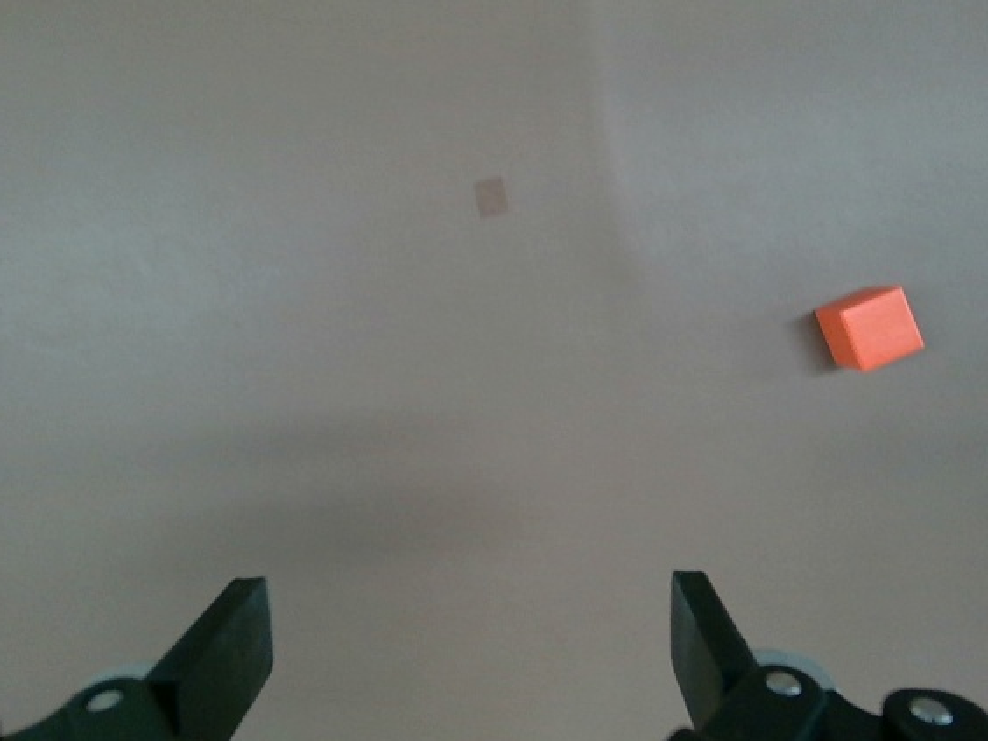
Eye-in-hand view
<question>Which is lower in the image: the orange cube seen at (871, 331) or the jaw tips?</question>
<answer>The jaw tips.</answer>
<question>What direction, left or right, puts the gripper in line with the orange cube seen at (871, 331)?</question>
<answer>Right.</answer>
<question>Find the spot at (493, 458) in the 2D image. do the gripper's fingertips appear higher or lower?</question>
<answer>Lower.</answer>
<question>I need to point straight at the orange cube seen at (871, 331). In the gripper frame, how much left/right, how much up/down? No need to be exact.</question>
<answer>Right 0.27 m, then up 0.03 m.</answer>
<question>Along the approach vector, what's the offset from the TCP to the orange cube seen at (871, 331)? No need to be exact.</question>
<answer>0.33 m.</answer>
